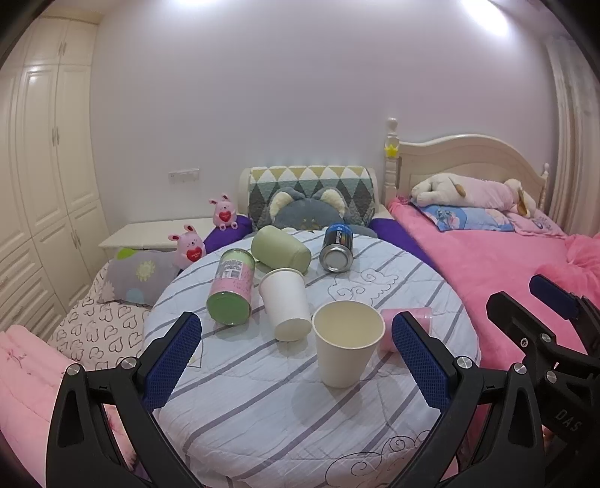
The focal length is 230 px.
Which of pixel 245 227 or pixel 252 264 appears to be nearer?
pixel 252 264

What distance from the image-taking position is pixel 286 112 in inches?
44.56

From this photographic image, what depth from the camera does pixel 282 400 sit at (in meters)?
0.215

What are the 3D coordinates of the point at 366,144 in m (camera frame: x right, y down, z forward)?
(0.409, -0.588, 1.190)

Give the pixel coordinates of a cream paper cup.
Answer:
(347, 342)

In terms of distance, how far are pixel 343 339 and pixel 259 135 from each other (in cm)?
124.1

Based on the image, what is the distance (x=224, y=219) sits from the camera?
1.011 meters

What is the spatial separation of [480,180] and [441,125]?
43.9cm

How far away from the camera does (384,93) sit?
102.7cm

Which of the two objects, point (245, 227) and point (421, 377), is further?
point (245, 227)

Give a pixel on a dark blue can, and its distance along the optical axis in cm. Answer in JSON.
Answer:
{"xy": [336, 248], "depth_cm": 42.1}

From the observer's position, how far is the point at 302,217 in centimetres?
104.3

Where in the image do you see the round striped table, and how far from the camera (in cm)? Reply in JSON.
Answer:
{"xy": [285, 405], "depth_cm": 20.8}

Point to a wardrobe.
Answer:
[41, 188]

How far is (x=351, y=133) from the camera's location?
45.99 inches

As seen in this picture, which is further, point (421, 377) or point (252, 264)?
point (252, 264)

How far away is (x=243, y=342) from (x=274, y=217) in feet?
2.763

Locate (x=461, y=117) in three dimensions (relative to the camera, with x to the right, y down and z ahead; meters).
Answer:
(1.075, -0.834, 1.019)

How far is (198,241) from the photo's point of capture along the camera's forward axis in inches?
28.40

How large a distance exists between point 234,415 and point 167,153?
60.56 inches

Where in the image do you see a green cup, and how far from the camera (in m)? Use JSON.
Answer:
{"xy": [280, 250], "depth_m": 0.426}

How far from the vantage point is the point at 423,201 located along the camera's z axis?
107.9 centimetres

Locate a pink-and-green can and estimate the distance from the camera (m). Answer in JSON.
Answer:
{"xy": [231, 287], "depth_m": 0.308}
